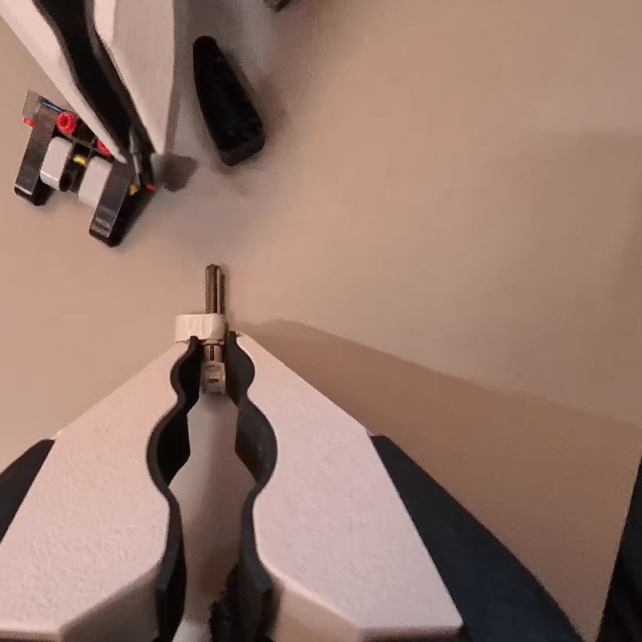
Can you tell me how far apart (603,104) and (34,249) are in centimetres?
17.6

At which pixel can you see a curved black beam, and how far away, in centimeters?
[228,105], 16.3 centimeters

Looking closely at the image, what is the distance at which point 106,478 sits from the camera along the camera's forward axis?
0.251 feet

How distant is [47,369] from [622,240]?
17.1 centimetres

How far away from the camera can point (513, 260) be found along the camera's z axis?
0.160 metres

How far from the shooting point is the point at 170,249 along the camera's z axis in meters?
0.159

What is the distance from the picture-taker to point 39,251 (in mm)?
158

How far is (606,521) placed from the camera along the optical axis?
142 mm

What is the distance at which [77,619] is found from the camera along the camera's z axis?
0.053 m

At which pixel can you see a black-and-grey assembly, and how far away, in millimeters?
[79,176], 162 millimeters

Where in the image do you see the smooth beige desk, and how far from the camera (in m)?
(426, 196), 0.164 m

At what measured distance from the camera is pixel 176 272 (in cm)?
15.7

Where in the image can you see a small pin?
(213, 306)

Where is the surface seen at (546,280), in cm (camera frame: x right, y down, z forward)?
(5.8, -0.9, 15.8)

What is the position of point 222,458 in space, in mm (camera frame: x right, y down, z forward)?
(-30, 42, 143)

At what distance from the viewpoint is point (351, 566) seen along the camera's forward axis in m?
0.069
